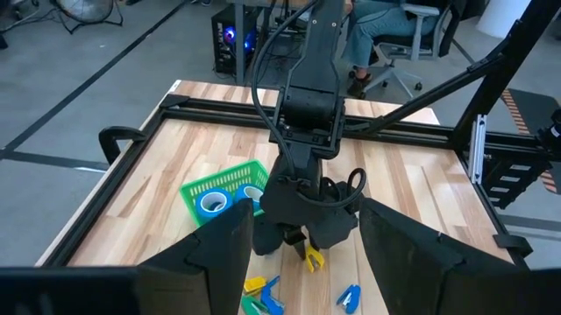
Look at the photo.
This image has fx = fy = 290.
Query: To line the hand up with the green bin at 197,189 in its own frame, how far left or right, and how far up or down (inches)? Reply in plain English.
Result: Aligning the claw with the green bin at 197,189 in gripper coordinates takes 6.3 in left and 6.4 in down.
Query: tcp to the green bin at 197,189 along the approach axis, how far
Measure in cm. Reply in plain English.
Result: Moving straight along its axis, the tool tip reaches the level of the green bin at 197,189 after 35.2 cm.
